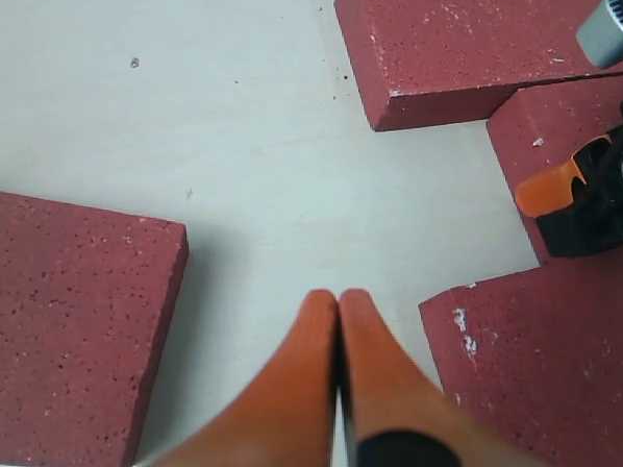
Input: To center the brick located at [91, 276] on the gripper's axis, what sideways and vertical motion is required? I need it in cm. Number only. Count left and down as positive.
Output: [+12.0, +5.6]
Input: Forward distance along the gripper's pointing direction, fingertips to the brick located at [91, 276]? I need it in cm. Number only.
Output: 12.3
